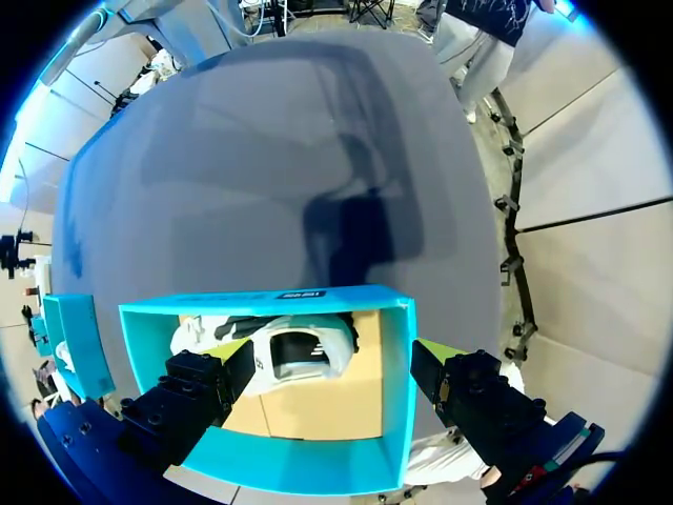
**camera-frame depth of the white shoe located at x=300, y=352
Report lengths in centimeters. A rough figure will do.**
23 cm from the camera.

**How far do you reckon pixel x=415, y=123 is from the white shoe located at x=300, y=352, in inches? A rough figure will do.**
About 16 in, straight-line.

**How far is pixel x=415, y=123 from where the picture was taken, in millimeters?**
About 339 mm.

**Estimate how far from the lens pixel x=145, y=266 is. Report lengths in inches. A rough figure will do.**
13 in.

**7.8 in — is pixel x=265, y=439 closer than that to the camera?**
No.

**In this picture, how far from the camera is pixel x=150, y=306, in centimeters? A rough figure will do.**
It's about 19 cm away.

